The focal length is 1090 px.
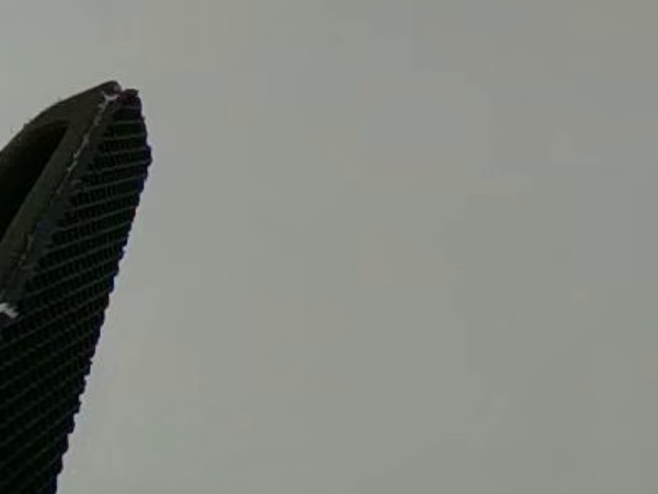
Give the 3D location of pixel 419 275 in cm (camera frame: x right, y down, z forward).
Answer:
(2.5, 0.7, 29.6)

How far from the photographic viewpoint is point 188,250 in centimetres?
31.3

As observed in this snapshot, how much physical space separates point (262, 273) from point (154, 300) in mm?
29

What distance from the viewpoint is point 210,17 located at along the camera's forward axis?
402 mm

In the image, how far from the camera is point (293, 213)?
0.320m

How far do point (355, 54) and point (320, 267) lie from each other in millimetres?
103

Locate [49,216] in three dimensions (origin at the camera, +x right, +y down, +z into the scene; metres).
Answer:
(-0.025, -0.003, 0.103)

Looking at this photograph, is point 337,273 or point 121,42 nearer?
point 337,273

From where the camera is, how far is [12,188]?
4.23 inches

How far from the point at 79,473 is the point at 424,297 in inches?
3.68

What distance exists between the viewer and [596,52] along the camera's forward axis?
0.361 metres

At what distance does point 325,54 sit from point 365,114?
3.9 centimetres

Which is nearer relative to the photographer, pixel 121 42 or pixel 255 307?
pixel 255 307

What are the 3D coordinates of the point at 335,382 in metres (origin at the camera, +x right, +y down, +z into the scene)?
(0.003, 0.033, 0.273)

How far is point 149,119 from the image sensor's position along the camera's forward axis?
1.179ft

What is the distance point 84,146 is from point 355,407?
6.55 inches

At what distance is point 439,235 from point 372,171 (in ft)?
0.117

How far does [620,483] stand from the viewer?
241 mm

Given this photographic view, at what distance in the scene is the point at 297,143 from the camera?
34.3 cm

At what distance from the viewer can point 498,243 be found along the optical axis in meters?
0.301
